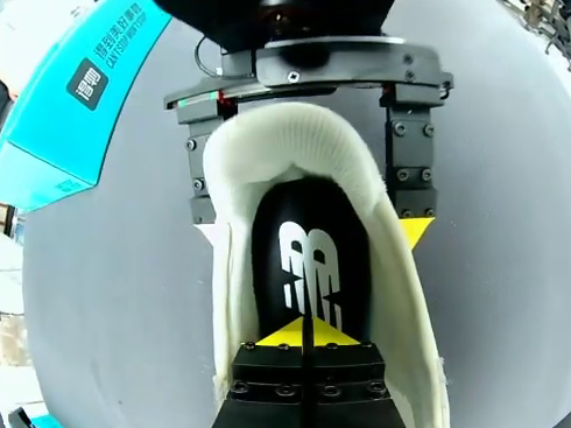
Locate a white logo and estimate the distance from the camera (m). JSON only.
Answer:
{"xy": [312, 243], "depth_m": 0.118}

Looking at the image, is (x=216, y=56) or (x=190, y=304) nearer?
(x=190, y=304)

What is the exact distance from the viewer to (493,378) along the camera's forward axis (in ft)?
0.349

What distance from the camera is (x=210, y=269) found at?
6.91 inches

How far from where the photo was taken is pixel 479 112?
0.162m

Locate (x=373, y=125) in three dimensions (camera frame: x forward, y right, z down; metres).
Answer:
(0.179, 0.069, -0.072)

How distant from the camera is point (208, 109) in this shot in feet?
0.342

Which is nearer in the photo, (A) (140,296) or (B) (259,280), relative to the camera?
(B) (259,280)

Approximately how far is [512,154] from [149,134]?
360 millimetres

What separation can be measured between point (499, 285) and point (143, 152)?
1.131 feet

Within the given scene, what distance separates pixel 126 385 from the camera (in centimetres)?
16.5

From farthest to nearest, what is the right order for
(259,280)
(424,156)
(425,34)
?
(425,34), (259,280), (424,156)

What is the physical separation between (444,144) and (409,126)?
10.4 cm

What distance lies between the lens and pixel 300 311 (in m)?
0.116

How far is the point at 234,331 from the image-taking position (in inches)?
3.36

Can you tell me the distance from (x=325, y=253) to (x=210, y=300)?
10.3 cm

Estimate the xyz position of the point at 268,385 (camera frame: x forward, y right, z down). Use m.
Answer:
(0.066, -0.007, 0.055)

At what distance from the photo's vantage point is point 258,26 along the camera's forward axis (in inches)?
2.87
